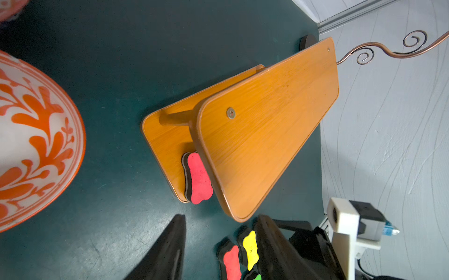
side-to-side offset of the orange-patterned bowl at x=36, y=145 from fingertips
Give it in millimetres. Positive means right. -163
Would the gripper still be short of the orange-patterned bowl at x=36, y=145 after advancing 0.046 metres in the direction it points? Yes
